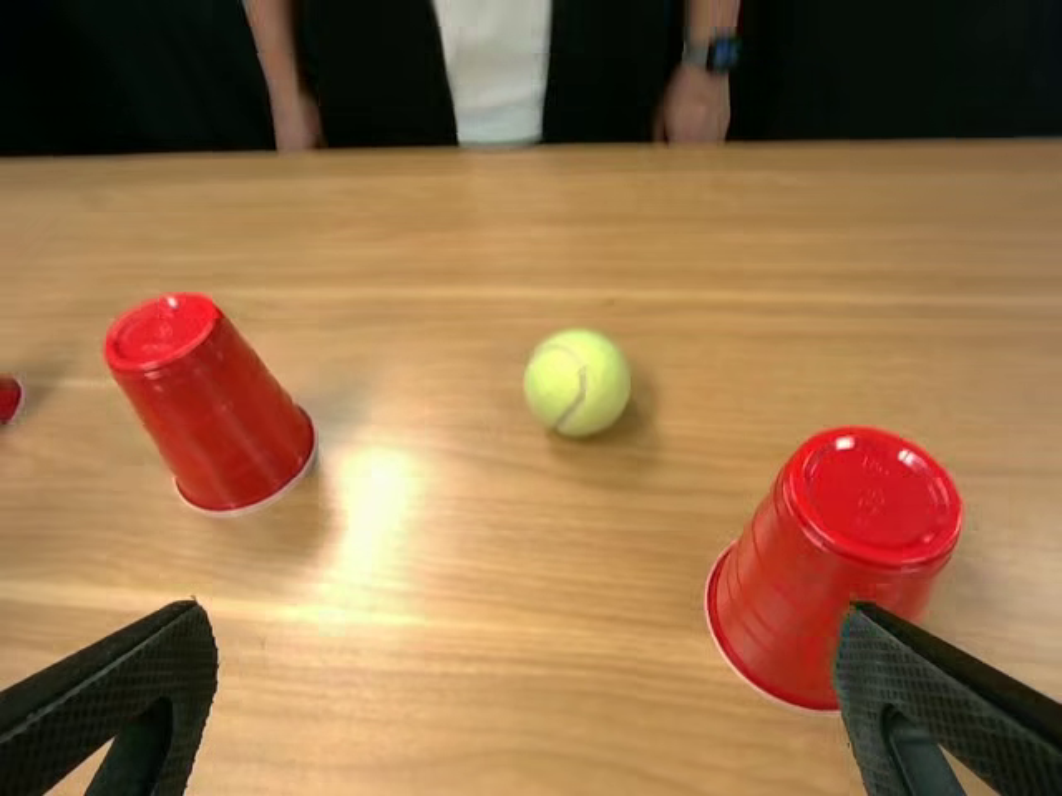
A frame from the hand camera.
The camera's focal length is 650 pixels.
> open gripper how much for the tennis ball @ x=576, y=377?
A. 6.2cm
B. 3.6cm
A
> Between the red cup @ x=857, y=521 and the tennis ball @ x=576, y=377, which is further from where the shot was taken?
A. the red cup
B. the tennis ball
B
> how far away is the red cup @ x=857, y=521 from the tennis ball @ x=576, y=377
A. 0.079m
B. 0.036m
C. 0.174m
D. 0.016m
C
